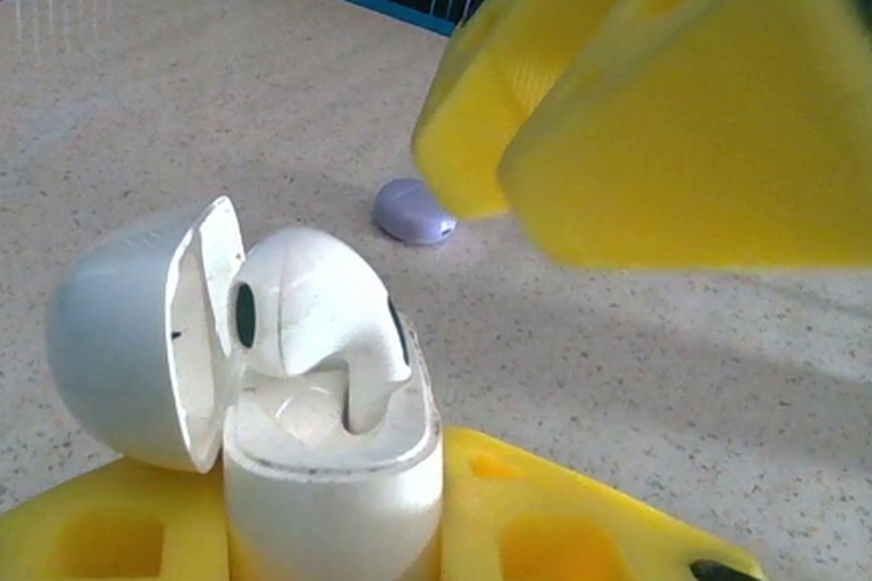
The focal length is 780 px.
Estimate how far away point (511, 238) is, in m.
0.47
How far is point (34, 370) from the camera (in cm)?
33.9
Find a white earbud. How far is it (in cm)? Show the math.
Position in the image: (312, 308)
Edge pixels: (240, 270), (411, 377)
Size in pixels = sqrt((411 - 240)^2 + (377 - 270)^2) = 202 px
Actual size ≈ 2.0 cm
Depth = focal length * actual size / size in pixels = 780 * 2.0 / 202 = 7.7 cm
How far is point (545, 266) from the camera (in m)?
0.46
